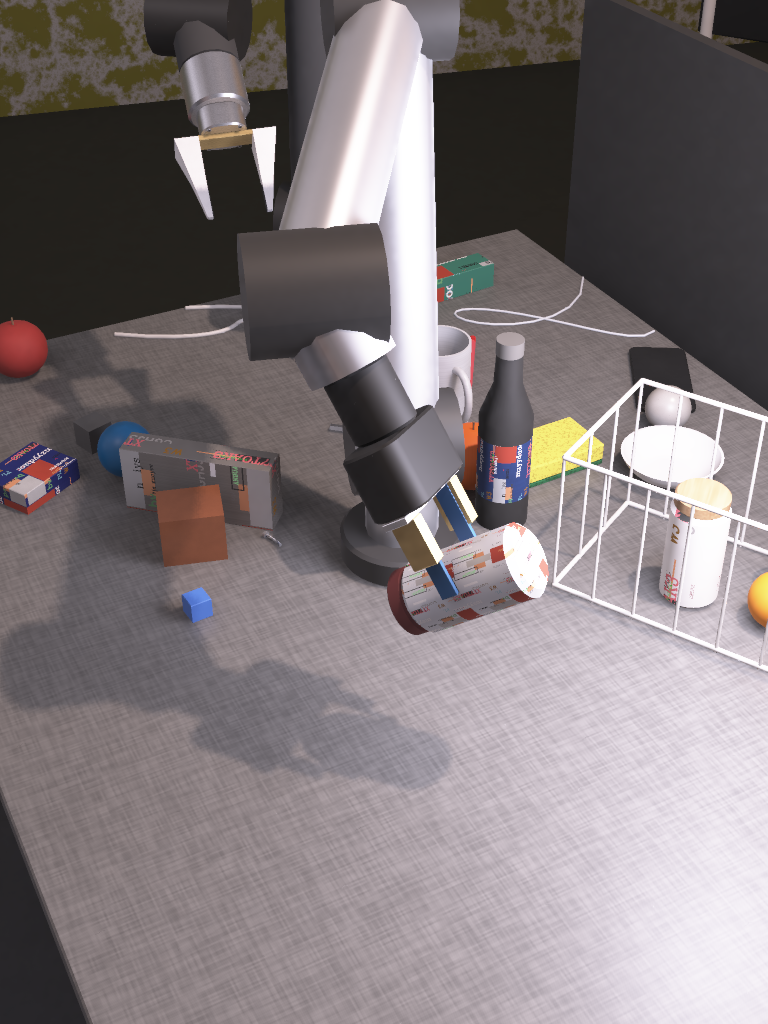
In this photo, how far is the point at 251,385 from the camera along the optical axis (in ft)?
6.01

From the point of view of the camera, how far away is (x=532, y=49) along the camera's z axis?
4.92 meters

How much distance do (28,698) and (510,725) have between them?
0.47m

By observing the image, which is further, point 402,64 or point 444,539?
point 444,539

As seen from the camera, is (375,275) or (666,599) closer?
(375,275)

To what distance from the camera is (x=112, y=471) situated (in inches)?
64.40

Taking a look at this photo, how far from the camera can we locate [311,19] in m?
1.63

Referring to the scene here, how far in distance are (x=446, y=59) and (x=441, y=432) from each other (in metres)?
0.37

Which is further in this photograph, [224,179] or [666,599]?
[224,179]

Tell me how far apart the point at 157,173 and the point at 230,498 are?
2.85 metres

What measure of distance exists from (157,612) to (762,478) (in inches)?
28.67

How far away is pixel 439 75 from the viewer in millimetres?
4867

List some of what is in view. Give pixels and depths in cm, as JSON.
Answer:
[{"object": "bottle", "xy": [504, 440], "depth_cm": 149.9}]

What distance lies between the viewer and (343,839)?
3.992 ft

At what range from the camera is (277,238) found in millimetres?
1097

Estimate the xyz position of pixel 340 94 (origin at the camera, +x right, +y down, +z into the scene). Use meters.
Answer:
(-0.037, -0.352, 1.174)

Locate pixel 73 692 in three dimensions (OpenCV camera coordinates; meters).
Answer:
(-0.305, 0.177, 1.367)

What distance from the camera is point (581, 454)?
5.422 feet
